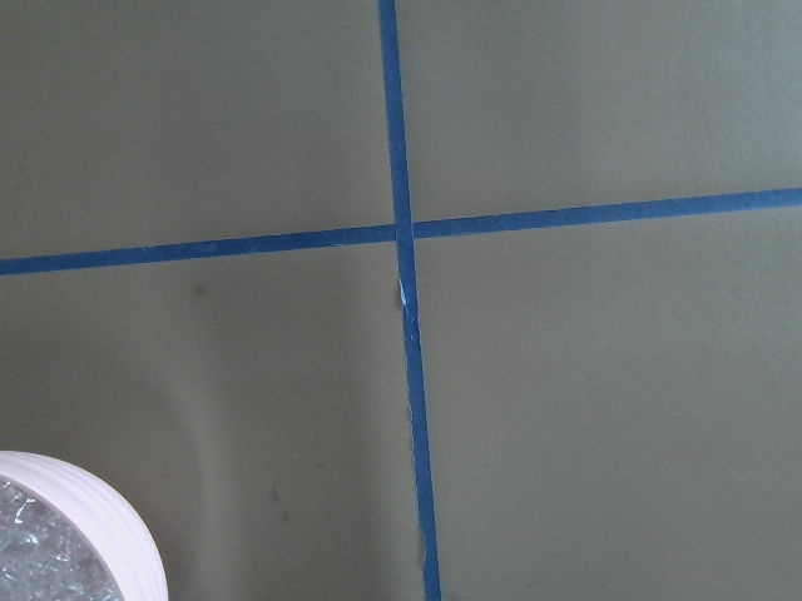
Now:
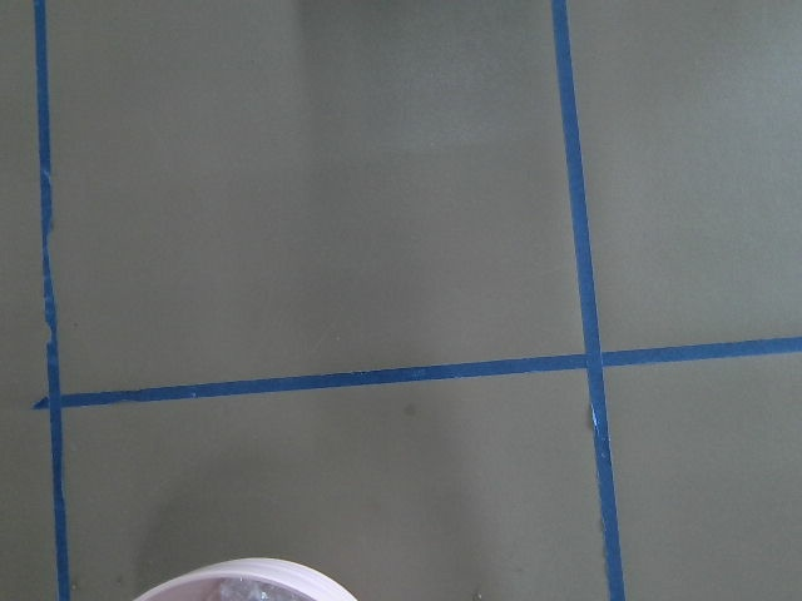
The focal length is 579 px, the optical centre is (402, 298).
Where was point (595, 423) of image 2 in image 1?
[404, 303]
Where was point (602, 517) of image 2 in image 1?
[409, 405]
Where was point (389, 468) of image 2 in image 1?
[176, 357]
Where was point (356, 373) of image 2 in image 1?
[138, 249]
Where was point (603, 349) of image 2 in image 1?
[414, 219]
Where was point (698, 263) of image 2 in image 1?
[521, 120]
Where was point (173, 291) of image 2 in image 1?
out of view
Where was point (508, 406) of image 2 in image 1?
[309, 284]
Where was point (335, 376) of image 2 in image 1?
[114, 252]
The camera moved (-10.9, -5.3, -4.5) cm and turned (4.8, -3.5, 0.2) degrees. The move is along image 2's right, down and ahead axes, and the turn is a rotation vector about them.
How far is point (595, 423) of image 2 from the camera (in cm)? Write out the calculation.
In image 1: (404, 303)
Lens distortion: small
Corrected for the turn = (404, 303) rotated by (-4.8, 3.5, -0.2) degrees = (440, 352)
Shift in x = 440 - 595 = -155 px
Pixels from centre = 440 - 402 = 38 px
Depth = (focal length · move right - pixels from centre · move ahead) / shift = (579 · (-10.9) - 38 · (-4.5)) / (-155) = (-6311.1 - (-171)) / (-155) = -6140.1 / (-155) = 39.6 cm
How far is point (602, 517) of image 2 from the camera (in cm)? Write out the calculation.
In image 1: (409, 405)
Lens distortion: small
Corrected for the turn = (409, 405) rotated by (-4.8, 3.5, -0.2) degrees = (445, 456)
Shift in x = 445 - 602 = -157 px
Pixels from centre = 445 - 402 = 43 px
Depth = (focal length · move right - pixels from centre · move ahead) / shift = (579 · (-10.9) - 43 · (-4.5)) / (-157) = (-6311.1 - (-193.5)) / (-157) = -6117.6 / (-157) = 39.0 cm
